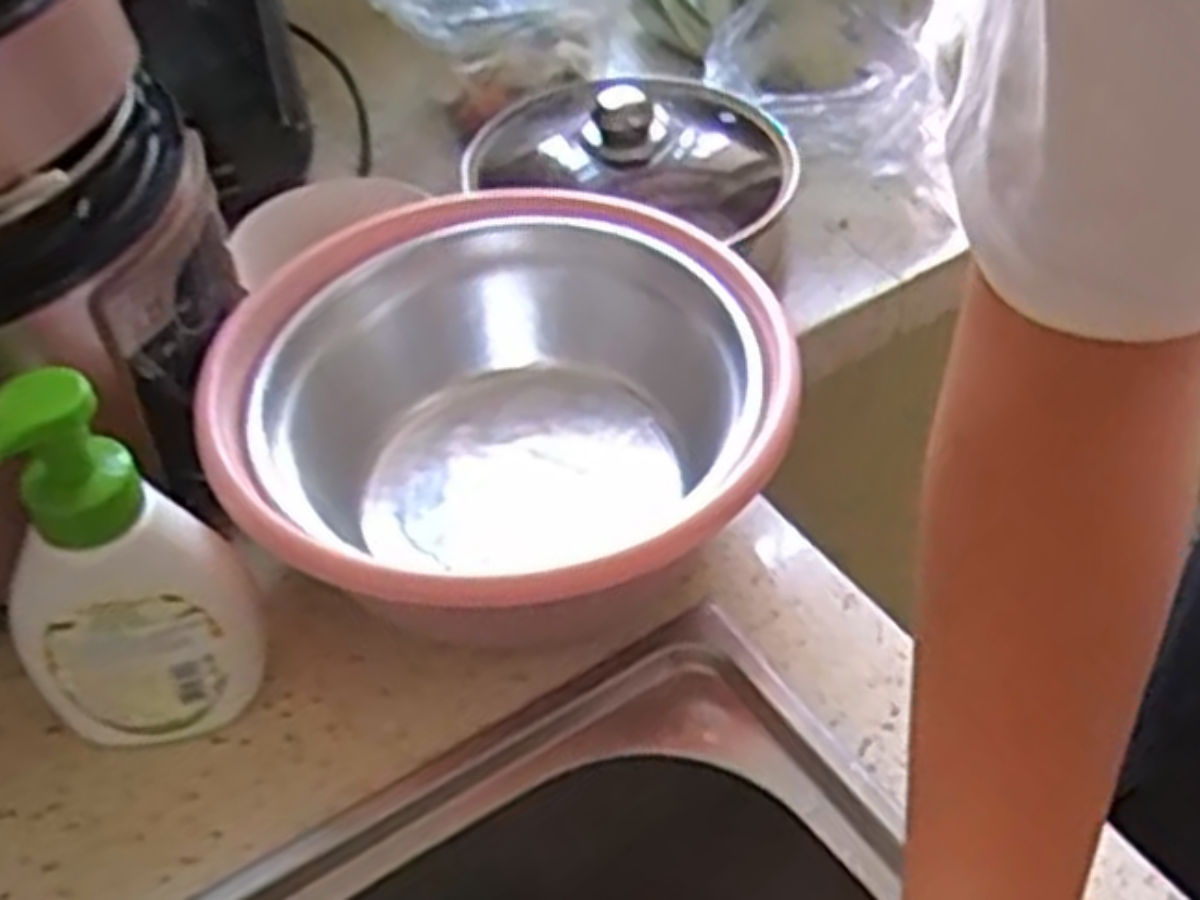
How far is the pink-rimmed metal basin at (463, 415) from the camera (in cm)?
71.0
